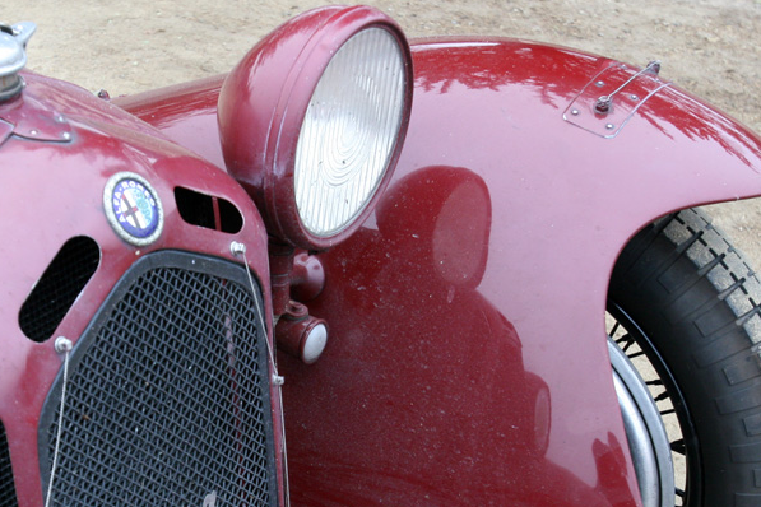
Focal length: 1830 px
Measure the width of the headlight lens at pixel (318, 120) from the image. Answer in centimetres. That'd be about 21.7 centimetres.
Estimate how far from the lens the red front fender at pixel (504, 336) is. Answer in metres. 1.796 metres.
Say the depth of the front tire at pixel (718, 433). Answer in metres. About 1.885 metres from the camera.
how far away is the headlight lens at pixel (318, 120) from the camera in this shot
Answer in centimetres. 163.0 centimetres from the camera.
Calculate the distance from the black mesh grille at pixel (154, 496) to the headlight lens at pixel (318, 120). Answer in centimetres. About 36.7 centimetres apart.
